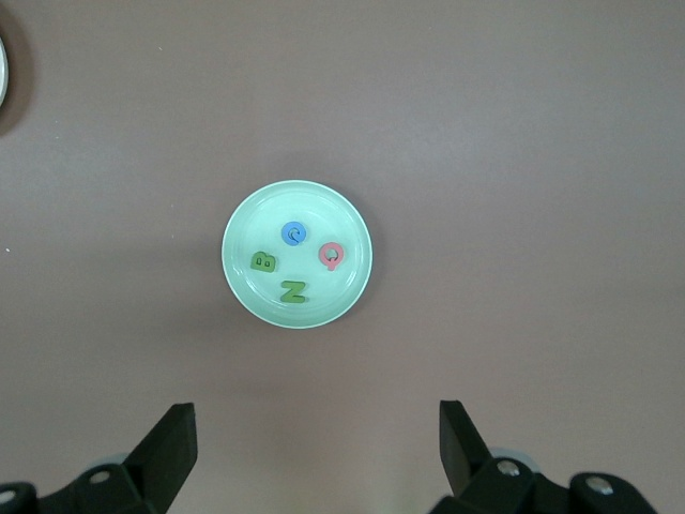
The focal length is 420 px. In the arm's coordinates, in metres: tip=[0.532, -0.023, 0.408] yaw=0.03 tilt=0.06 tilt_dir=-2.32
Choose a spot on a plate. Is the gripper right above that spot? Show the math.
Plate: pixel (295, 246)
Going straight down, the gripper lands at: (346, 255)
Offset right in the picture ≈ -0.070 m
Offset up in the picture ≈ 0.012 m
Picture right, in the arm's axes = (cos(yaw), sin(yaw)) = (cos(0.03), sin(0.03)) = (1.000, 0.030)
Picture up, in the arm's axes = (-sin(yaw), cos(yaw)) = (-0.030, 1.000)
Move = offset right * picture right + offset up * picture up = -0.070 * (1.000, 0.030) + 0.012 * (-0.030, 1.000) = (-0.070, 0.010) m
Target = tip + move = (0.532, -0.023) + (-0.070, 0.010) = (0.462, -0.013) m
Length of the move = sqrt((-0.070)^2 + 0.010^2) = 0.071 m
Lined up (within 0.02 m)? 0.071 >= 0.02, so no
